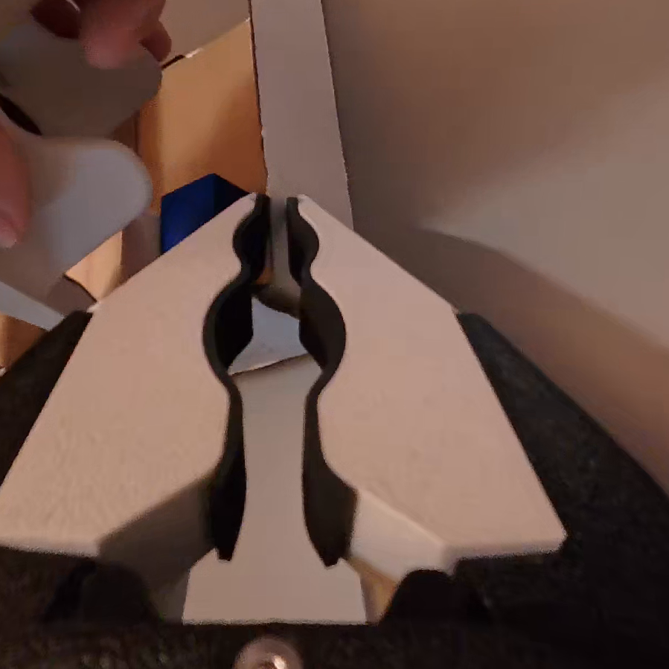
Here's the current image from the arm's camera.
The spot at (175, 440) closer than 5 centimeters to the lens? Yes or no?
No.

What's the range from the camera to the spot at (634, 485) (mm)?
It's about 77 millimeters away.

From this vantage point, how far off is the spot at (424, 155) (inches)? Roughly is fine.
7 inches.

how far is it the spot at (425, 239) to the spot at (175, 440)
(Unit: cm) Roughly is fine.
That's roughly 12 centimeters.

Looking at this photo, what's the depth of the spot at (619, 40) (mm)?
Its depth is about 157 millimeters.

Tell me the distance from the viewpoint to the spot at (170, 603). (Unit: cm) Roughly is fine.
It's roughly 19 centimeters from the lens.

